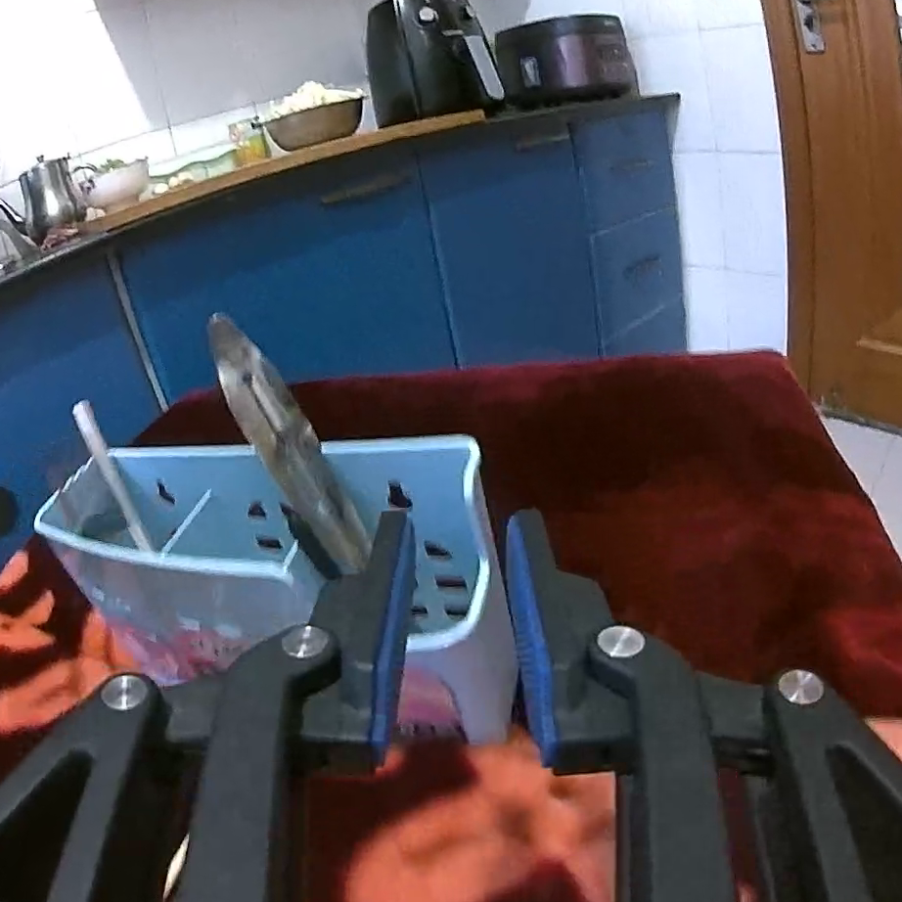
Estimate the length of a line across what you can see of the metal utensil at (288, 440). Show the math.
True span ≈ 2.3 cm
Endpoints: (260, 459), (312, 426)
Span in pixels = √((312 - 260)² + (459 - 426)²) = 62 px
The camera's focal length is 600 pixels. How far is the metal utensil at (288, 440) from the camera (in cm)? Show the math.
Distance = focal length × true span / span in pixels = 600 × 2.3 / 62 = 22.3 cm
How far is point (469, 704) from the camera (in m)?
0.195
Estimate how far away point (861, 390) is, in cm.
119.7
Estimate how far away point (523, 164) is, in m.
1.025
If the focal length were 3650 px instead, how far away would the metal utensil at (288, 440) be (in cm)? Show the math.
Distance = focal length × true span / span in pixels = 3650 × 2.3 / 62 = 135.4 cm
